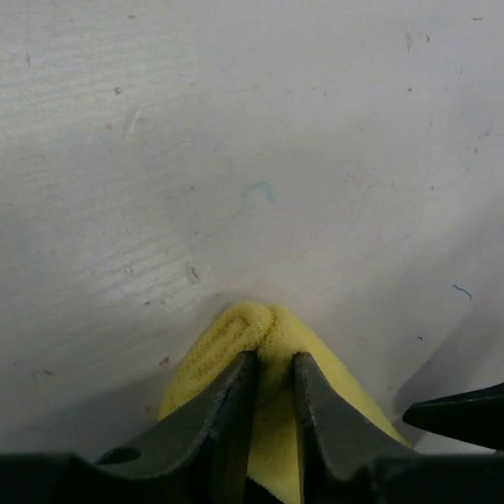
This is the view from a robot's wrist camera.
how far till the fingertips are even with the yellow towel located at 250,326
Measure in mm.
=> Roughly 8 millimetres ahead of the tips.
